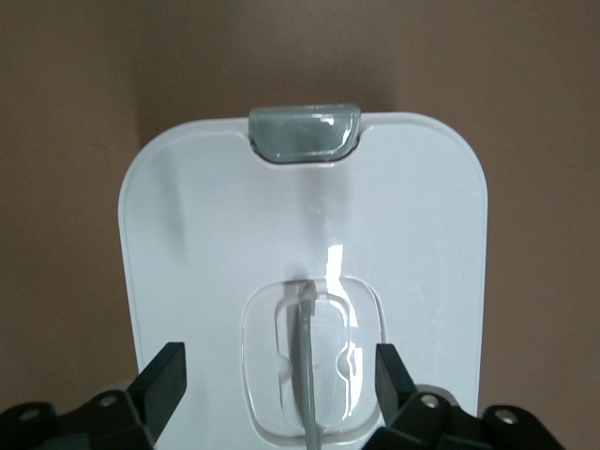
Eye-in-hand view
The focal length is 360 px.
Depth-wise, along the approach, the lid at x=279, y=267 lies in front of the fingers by 3in.
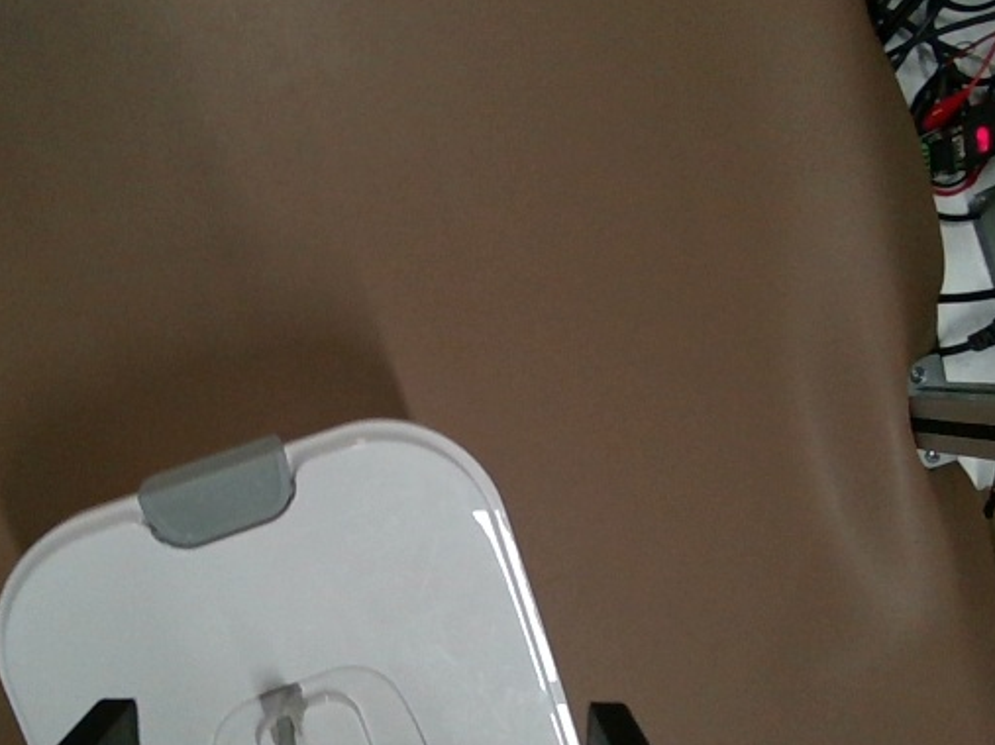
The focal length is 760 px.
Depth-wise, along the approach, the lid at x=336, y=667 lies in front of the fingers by 7in.
